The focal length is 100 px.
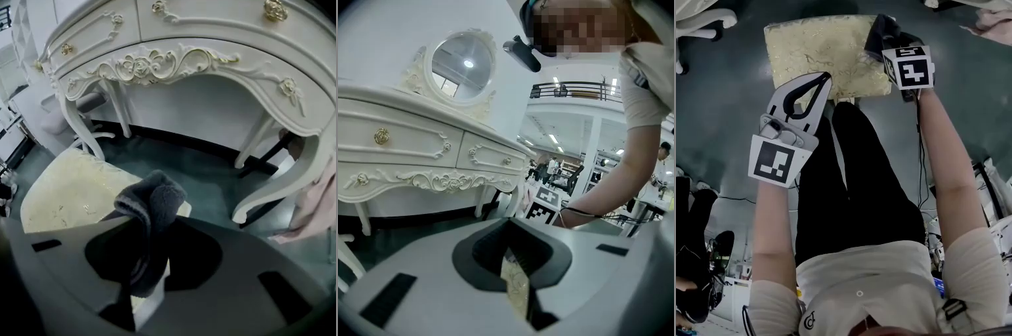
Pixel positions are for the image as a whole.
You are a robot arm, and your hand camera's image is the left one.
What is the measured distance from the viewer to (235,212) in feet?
1.509

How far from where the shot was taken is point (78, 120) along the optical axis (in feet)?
1.223

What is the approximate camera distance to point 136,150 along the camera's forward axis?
31.44 inches

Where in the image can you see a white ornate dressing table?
(207, 36)

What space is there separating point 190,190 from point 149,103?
2.114 feet

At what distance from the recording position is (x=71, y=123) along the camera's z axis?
0.353m

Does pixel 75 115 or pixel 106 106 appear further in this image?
pixel 106 106

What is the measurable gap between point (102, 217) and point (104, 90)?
821 millimetres

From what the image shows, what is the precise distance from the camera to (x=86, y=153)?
0.194m

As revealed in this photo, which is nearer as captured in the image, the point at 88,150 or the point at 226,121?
the point at 226,121

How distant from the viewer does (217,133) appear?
64.5cm

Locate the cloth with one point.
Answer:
(152, 196)

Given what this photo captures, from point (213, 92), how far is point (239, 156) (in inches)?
17.29

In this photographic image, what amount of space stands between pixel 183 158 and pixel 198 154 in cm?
12.9

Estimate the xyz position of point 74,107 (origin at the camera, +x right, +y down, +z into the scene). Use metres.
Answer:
(-0.439, -0.290, 0.317)

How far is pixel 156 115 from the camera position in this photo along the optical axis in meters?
0.690

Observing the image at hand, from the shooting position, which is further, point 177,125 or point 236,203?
point 177,125

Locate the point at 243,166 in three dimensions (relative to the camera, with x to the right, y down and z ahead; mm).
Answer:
(562, -7, 681)

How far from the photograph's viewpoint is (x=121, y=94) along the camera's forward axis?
58.3cm
